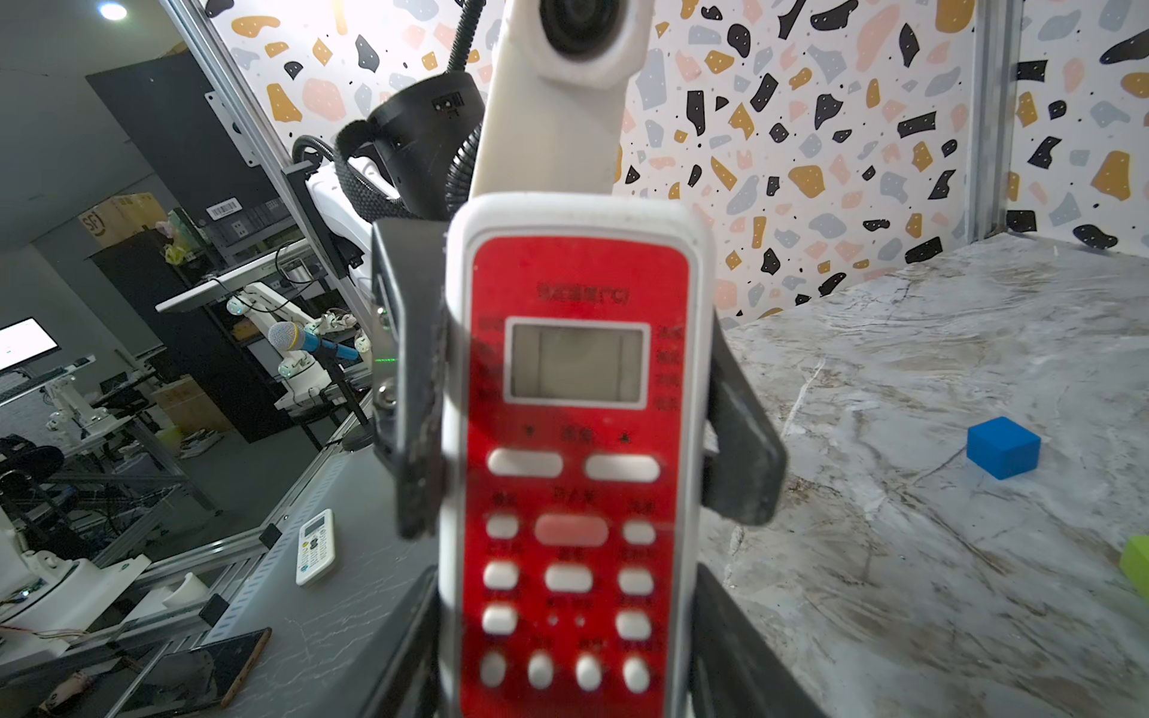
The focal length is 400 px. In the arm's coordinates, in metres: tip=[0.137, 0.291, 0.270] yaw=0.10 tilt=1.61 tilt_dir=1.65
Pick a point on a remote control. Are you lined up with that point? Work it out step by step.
Remote control: pixel (574, 435)
Where the gripper would land, going straight down: (560, 586)
Gap right in the picture: about 0.016 m
Gap up in the picture: about -0.003 m
Picture right, in the arm's axes = (cos(yaw), sin(yaw)) = (cos(0.10), sin(0.10)) = (0.995, 0.100)
Picture up, in the arm's axes = (-sin(yaw), cos(yaw)) = (-0.100, 0.995)
Move = gap right * picture right + gap up * picture up = 0.016 * (0.995, 0.100) + (-0.003) * (-0.100, 0.995) = (0.016, -0.001) m
Goal = tip + move = (0.137, 0.291) + (0.016, -0.001) = (0.153, 0.290) m
Length of the move = sqrt(0.016^2 + (-0.001)^2) = 0.016 m
Lined up (within 0.02 m)? 0.016 < 0.02, so yes
